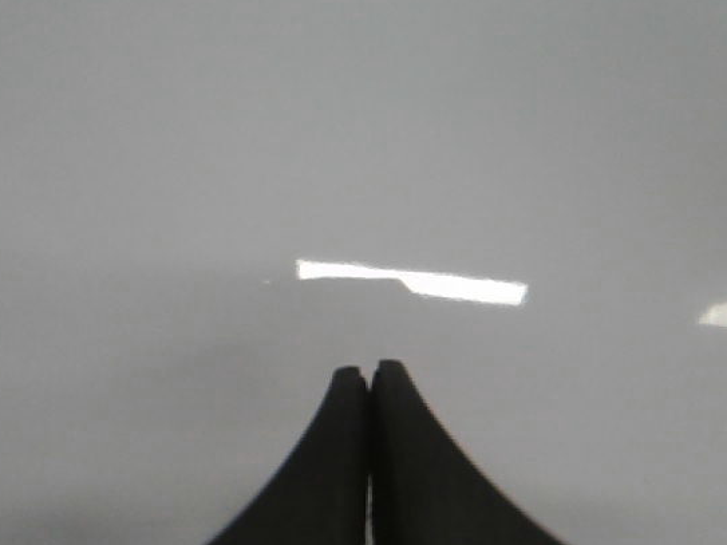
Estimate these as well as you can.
[request] What's the left-right separation from the fingertips to the whiteboard seen at [340, 129]? [metres]
[reply] left 0.008
[request] How far should the end effector advance along its axis to be level with the whiteboard seen at [340, 129]? [metres]
[reply] 0.088
[request] Vertically, in the gripper's view, how far is the whiteboard seen at [340, 129] from the jaws' center line? [metres]
[reply] up 0.034
